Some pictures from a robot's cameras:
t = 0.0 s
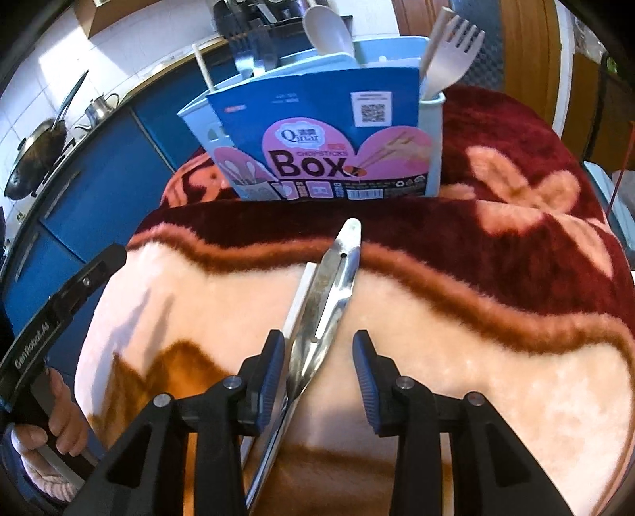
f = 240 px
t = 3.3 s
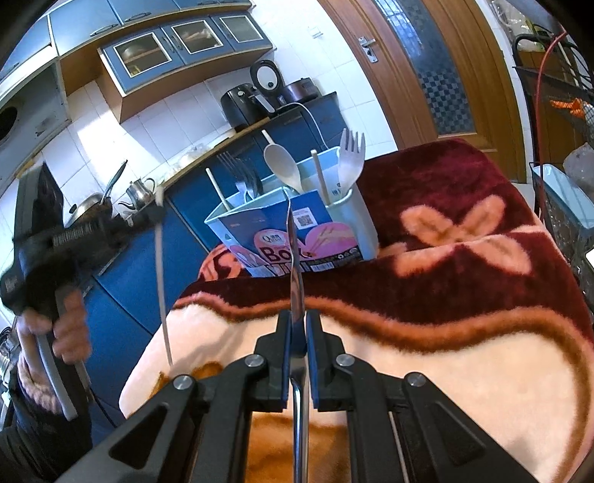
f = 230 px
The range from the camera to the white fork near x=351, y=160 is 0.212 m.
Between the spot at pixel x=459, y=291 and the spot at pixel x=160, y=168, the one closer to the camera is the spot at pixel x=459, y=291.
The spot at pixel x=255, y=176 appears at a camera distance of 0.283 m.
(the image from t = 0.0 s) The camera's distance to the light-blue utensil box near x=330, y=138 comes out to 0.125 m.
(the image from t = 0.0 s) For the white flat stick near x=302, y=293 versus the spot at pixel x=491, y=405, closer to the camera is the spot at pixel x=491, y=405.
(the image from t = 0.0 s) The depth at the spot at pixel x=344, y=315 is 0.132 m.
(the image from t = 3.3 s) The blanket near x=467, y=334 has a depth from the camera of 0.124 m.
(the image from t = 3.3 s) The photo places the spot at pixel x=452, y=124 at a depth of 1.004 m.
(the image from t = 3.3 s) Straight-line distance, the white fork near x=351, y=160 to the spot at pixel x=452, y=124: 1.309 m.
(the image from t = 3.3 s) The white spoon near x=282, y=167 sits 0.256 m from the camera.
